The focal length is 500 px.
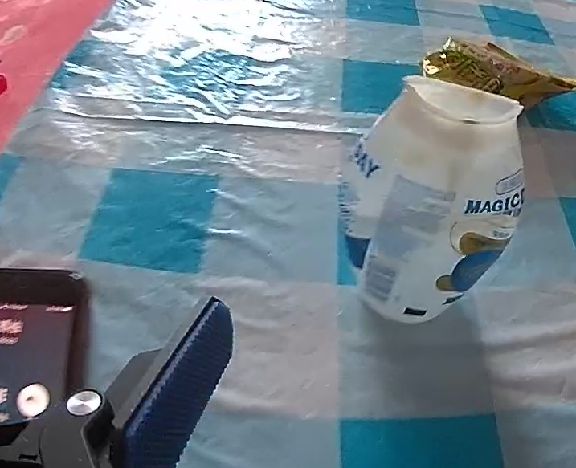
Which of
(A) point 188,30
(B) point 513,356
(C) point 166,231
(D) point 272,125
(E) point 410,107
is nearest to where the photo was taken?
(E) point 410,107

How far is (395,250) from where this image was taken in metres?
0.161

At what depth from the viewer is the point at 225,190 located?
0.748 feet

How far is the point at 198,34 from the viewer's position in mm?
314

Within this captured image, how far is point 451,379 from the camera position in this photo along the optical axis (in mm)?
170

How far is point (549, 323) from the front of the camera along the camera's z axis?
0.181 meters

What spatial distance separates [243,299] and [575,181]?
18.3 centimetres

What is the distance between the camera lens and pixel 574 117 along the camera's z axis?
0.871 ft

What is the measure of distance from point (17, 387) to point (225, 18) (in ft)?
0.905

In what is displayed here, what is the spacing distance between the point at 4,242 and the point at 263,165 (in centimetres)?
13.4

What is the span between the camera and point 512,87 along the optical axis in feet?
0.804

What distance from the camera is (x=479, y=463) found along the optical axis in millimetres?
149

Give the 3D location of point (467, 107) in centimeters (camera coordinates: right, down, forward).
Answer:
(5.0, -3.6, 12.9)

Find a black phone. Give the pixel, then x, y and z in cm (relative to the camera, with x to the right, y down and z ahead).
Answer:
(10, 340), at (-11.2, 4.4, 16.9)

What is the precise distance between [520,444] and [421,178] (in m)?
0.103

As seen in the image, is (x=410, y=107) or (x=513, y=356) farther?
(x=513, y=356)

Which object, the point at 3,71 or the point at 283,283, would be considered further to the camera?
the point at 3,71

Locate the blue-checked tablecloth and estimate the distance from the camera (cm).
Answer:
(419, 453), 15.3 cm

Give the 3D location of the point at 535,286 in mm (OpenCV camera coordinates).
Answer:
(105, 25, 192)

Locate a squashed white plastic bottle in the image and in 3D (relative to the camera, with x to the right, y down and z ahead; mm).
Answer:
[439, 204], at (45, -9, 142)

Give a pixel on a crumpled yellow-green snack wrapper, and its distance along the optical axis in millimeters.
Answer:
(496, 71), 240 millimeters
